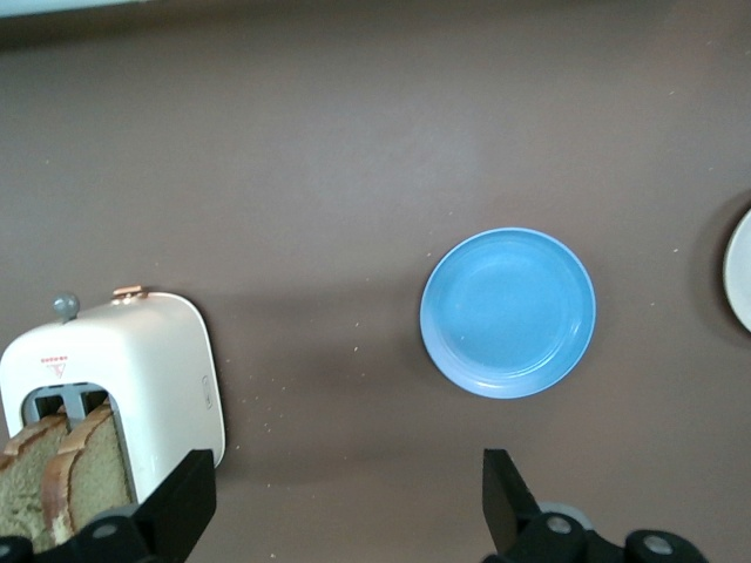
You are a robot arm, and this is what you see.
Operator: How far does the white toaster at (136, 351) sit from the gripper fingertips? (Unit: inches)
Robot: ~12.5 inches
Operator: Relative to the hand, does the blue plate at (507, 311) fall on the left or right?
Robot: Right
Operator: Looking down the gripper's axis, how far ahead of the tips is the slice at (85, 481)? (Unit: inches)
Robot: ~7.1 inches
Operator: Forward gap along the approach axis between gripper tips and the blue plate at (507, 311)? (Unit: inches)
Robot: ~14.5 inches
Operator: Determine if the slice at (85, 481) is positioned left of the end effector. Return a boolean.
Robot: True
